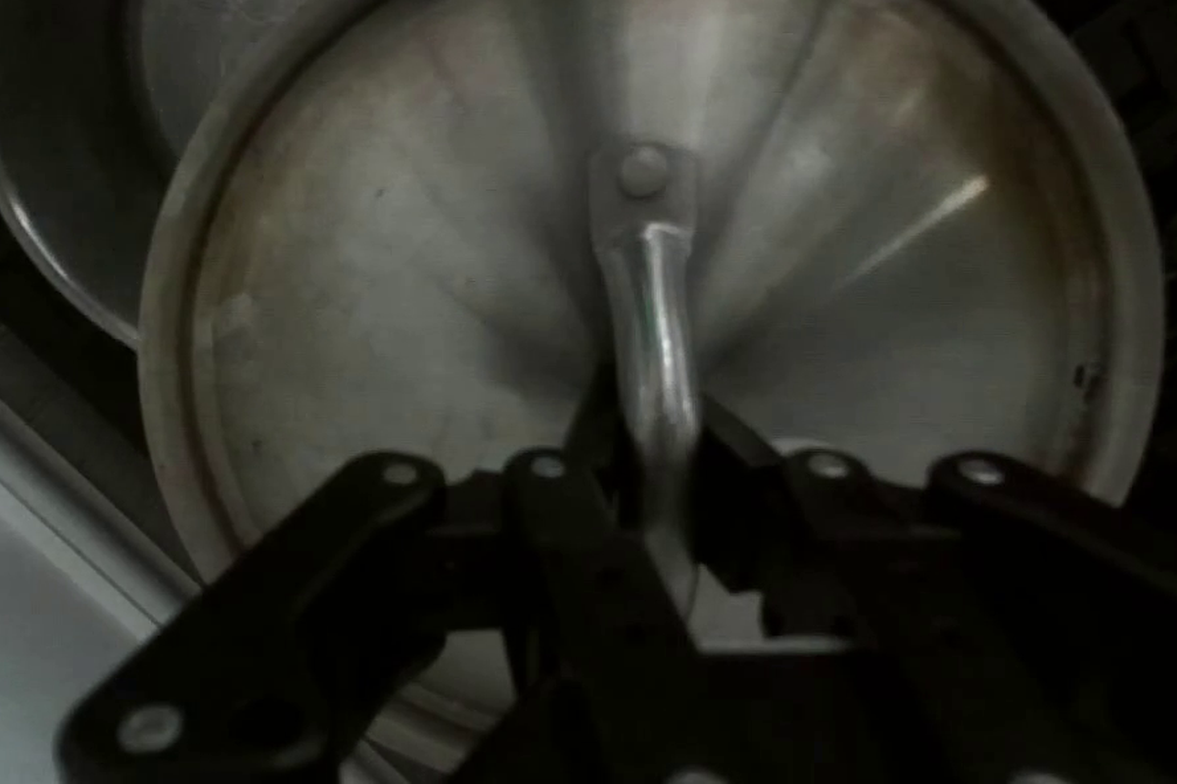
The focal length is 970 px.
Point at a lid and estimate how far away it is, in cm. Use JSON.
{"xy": [722, 13], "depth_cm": 17.2}
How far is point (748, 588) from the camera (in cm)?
13.7
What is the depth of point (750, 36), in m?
0.172
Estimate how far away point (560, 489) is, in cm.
12.2
